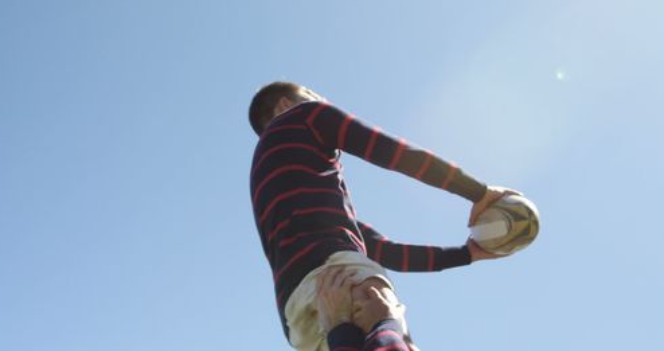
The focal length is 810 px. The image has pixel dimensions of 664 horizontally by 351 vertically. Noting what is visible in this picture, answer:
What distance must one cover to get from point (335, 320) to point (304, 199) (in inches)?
33.1

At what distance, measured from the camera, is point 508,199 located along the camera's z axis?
3.81m

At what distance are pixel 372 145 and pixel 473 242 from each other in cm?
94

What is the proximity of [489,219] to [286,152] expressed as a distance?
1094mm

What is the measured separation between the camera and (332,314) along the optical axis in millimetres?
3398

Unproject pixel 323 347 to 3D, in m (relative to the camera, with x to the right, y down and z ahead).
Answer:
(-0.04, 0.85, 4.01)

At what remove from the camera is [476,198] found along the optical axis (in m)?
3.83

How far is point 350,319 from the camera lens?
3.36 metres

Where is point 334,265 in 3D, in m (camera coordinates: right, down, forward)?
(0.01, 0.40, 3.65)

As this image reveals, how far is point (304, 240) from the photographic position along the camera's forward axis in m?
3.94

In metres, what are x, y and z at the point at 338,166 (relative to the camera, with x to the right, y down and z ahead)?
(0.03, -0.05, 4.37)

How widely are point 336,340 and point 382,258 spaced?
1.91 meters

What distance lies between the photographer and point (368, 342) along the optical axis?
305 cm

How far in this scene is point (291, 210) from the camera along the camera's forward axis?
4.06 m

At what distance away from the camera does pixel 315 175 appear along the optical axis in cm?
416

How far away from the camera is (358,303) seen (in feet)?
11.1
